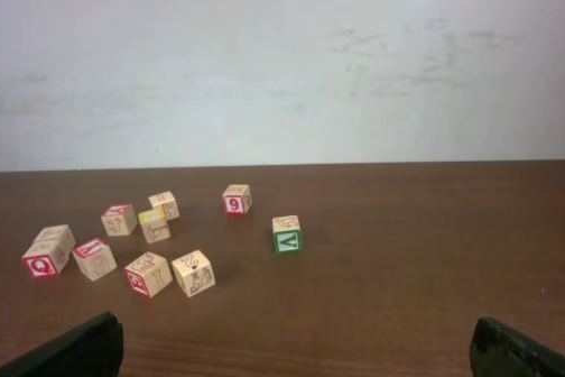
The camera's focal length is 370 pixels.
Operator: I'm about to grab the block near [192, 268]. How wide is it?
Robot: About 3.4 centimeters, judging by the image.
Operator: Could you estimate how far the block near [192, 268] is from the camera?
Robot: About 35.4 centimeters from the camera.
